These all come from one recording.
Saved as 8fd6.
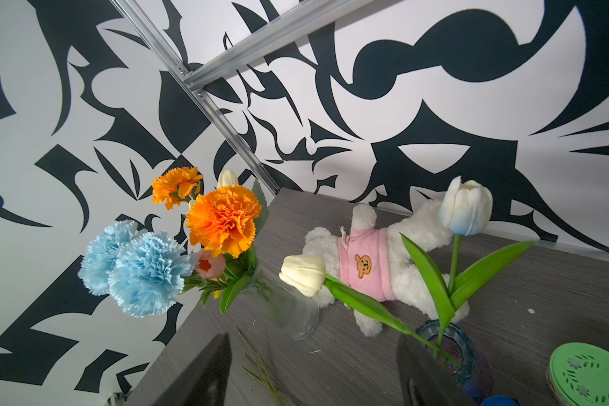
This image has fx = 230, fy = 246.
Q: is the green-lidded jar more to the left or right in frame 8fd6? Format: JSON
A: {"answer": "right"}
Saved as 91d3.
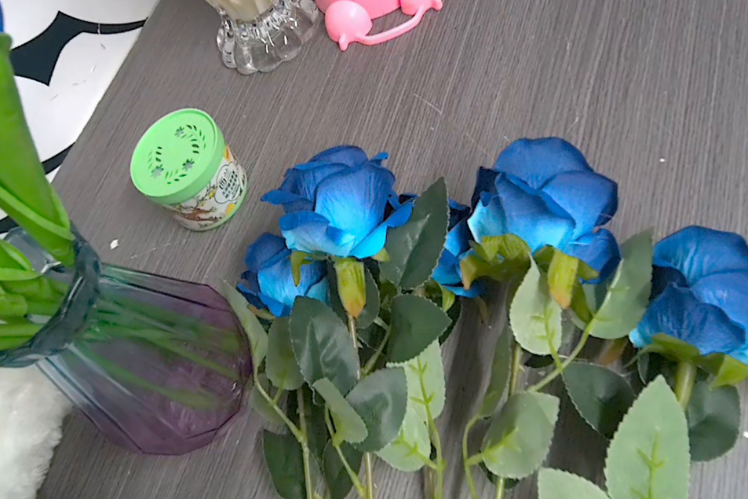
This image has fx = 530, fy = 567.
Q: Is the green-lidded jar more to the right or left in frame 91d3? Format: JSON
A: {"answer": "left"}
